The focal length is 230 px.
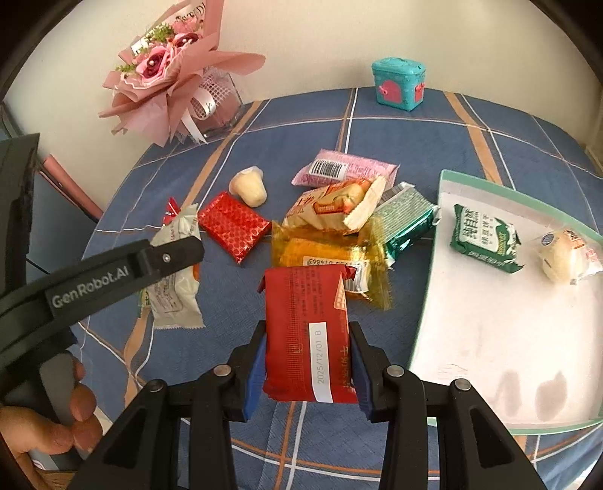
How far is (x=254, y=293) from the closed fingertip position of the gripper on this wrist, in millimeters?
107

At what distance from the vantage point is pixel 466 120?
10.29 inches

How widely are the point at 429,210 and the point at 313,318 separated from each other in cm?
13.1

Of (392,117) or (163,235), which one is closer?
(163,235)

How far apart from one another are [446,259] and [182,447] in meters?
0.321

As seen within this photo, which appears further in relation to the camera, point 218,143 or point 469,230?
point 218,143

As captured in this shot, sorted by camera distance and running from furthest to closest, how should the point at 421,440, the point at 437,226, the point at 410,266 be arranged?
the point at 410,266, the point at 437,226, the point at 421,440

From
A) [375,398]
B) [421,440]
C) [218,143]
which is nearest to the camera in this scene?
[421,440]

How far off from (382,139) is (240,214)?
21.6 centimetres

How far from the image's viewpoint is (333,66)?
35.0 cm

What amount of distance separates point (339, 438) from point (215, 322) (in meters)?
0.159

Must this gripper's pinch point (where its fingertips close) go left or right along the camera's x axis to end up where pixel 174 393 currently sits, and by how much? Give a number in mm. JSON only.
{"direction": "left", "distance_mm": 49}

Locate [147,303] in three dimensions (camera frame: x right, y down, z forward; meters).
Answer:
(-0.189, 0.045, 0.229)

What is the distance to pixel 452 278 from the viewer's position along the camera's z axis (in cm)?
17.6

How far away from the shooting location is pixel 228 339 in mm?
207

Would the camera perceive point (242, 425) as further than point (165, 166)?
No

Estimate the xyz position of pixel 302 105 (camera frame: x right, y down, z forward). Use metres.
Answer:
(-0.006, -0.315, 0.378)

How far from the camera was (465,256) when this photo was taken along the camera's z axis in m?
0.180

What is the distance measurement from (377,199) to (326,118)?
0.796 ft

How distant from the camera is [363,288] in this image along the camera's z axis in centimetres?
16.7

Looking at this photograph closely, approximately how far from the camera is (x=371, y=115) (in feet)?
1.012

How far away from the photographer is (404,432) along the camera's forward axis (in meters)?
0.047

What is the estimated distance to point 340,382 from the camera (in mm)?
95

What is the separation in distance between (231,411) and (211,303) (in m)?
0.183

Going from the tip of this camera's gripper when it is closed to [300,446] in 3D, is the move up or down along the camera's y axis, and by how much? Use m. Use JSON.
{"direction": "down", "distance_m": 0.109}

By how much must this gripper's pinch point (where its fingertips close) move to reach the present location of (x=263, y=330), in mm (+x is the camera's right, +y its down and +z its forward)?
(-21, -6, -23)

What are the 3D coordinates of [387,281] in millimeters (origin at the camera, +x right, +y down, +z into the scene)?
(65, 13, 176)
